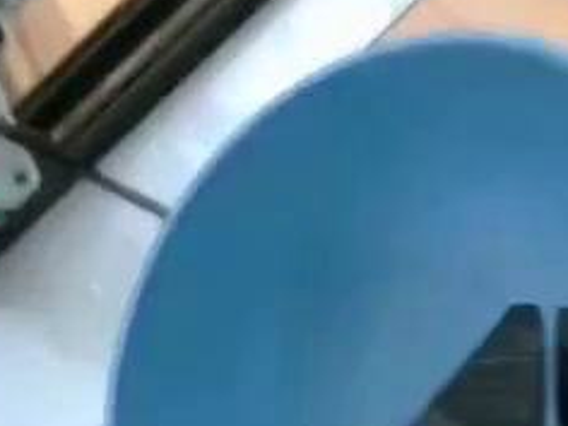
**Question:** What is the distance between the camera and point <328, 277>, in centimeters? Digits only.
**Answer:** 23.8

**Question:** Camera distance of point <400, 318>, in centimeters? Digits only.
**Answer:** 22.6

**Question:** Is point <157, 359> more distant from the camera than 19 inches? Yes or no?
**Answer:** No.

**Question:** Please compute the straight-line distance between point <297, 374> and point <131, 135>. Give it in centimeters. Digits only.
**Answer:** 31.9

